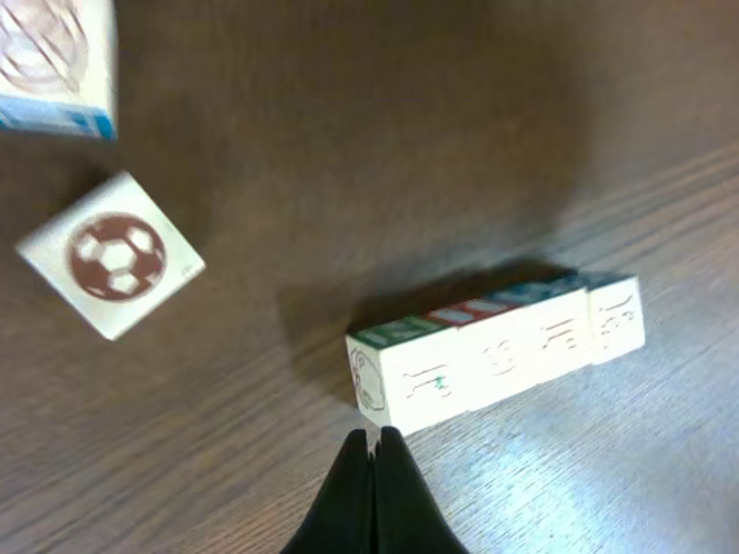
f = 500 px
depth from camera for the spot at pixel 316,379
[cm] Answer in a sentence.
The estimated depth of the spot at pixel 316,379 from the camera is 18.1 cm.

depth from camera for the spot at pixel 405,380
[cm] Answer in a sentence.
The estimated depth of the spot at pixel 405,380 from the camera is 16.0 cm.

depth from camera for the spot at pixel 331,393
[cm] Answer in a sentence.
The estimated depth of the spot at pixel 331,393 from the camera is 18.3 cm.

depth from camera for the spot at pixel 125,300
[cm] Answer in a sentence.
The estimated depth of the spot at pixel 125,300 from the camera is 12.6 cm.

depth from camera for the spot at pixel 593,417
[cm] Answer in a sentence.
The estimated depth of the spot at pixel 593,417 from the camera is 24.0 cm.

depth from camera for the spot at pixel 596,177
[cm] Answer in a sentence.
The estimated depth of the spot at pixel 596,177 from the camera is 23.2 cm.

